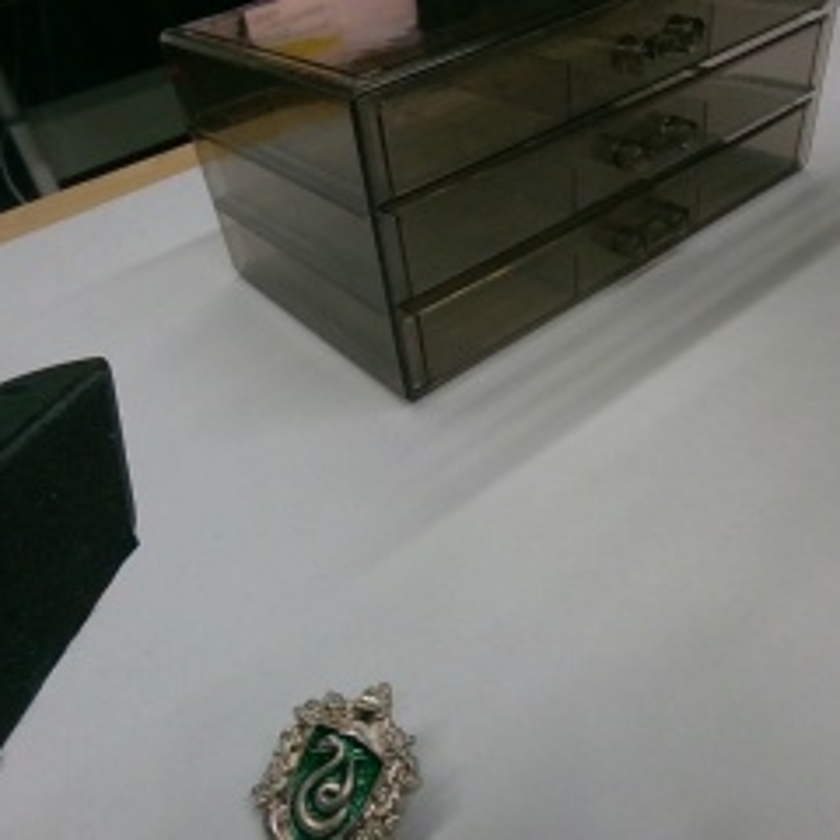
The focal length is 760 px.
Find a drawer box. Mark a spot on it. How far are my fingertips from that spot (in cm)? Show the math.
Where the fingertips would meet: pixel (509, 434), depth ≈ 11.2 cm
Drawer box: pixel (463, 152), depth ≈ 23.0 cm
Forward = object depth - fingertip depth = 23.0 - 11.2 = 11.8 cm
Right of the fingertips ≈ -0.3 cm
Down from the fingertips ≈ -8.3 cm
Distance = √(forward² + right² + down²) = √(11.8² + (-0.3)² + (-8.3)²) = 14.4 cm
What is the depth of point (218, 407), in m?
0.278
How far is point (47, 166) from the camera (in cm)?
160.8
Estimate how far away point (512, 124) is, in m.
0.237
